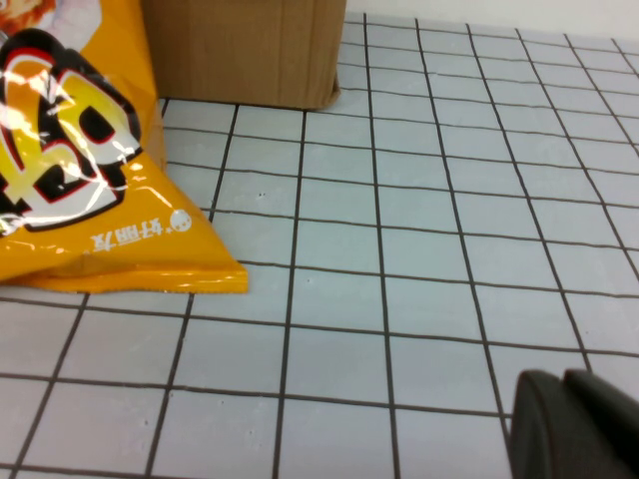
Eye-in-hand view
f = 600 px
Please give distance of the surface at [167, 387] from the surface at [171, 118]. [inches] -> I'd say 9.7 inches.
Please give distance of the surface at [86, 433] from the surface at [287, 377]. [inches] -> I'd say 4.0 inches.
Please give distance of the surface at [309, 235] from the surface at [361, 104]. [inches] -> I'd say 7.0 inches.
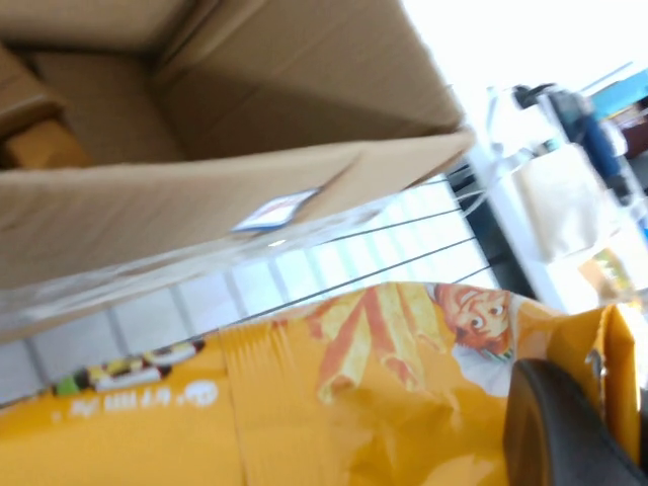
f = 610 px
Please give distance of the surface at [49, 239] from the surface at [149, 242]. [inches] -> I'd say 1.7 inches.
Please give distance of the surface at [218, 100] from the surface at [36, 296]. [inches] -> I'd say 9.8 inches.
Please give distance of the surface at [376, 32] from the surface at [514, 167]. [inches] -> I'd say 29.5 inches.
